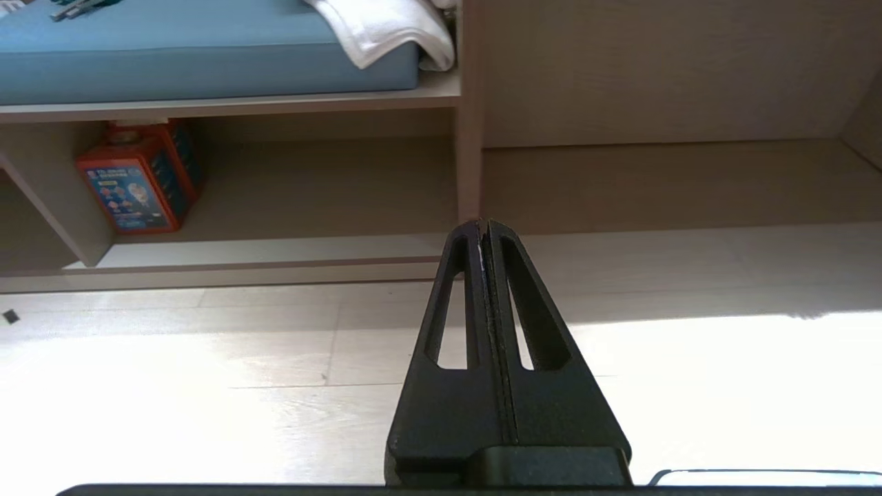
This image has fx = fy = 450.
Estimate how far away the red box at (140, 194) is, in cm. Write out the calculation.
Physical size ≈ 20.2 cm
Edges: (114, 144), (160, 232)
Size in the image = √((160 - 114)² + (232 - 144)²) = 99 px
Depth = focal length · physical size / size in the image = 450 · 20.2 / 99 = 91.8 cm
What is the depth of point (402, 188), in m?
1.121
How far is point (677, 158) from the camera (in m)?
1.306
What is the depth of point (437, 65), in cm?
73.9
